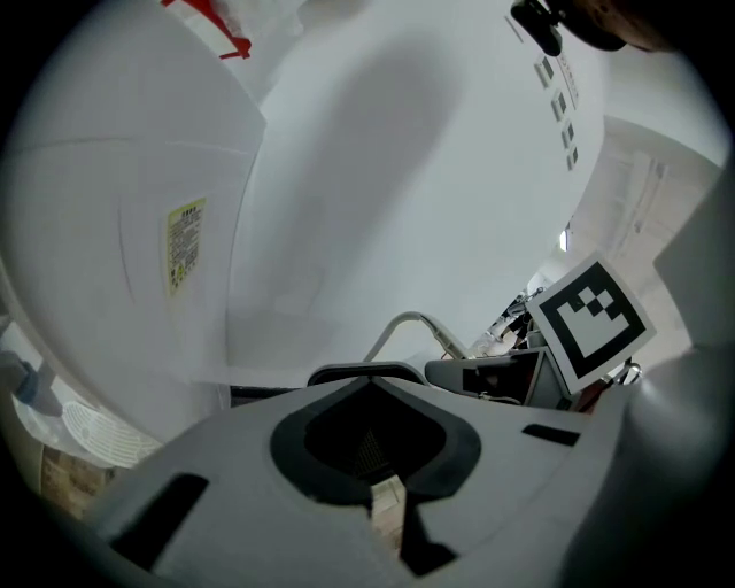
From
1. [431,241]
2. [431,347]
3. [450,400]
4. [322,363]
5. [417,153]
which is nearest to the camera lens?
[450,400]

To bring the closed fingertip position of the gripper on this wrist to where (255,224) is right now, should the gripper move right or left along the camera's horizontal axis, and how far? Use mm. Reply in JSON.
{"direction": "left", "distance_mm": 194}

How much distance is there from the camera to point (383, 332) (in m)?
0.541

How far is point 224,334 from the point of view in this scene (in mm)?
346

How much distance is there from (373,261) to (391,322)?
0.707 ft

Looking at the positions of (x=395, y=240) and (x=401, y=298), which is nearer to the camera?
(x=395, y=240)

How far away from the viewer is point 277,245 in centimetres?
28.4

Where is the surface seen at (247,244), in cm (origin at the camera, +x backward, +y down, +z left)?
(-26.2, -8.7, 20.9)

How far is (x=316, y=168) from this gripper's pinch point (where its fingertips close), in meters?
0.289

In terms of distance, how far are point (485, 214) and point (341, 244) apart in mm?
387

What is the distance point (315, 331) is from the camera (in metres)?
0.452

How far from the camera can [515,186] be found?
358 millimetres

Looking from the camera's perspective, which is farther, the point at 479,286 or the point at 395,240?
the point at 479,286

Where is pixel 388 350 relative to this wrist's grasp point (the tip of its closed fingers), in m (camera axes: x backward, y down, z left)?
(-0.537, 0.166, -0.072)

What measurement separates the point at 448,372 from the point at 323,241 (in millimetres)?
285

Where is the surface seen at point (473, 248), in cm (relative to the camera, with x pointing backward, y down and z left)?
(-45.4, -13.3, -30.9)

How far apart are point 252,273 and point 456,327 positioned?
0.794m

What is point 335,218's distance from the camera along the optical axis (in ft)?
0.957

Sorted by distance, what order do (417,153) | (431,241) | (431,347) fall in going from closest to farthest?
(417,153), (431,241), (431,347)

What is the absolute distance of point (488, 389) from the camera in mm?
110

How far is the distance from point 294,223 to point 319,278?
12.5cm

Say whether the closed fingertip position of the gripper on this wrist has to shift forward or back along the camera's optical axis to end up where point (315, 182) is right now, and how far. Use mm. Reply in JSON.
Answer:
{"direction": "forward", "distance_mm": 132}

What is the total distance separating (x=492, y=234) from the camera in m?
0.444

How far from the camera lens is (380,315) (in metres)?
0.498

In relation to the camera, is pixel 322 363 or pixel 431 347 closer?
pixel 322 363

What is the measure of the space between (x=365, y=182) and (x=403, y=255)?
0.182 meters

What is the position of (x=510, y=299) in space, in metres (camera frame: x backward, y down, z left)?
(-0.804, 0.029, -0.789)
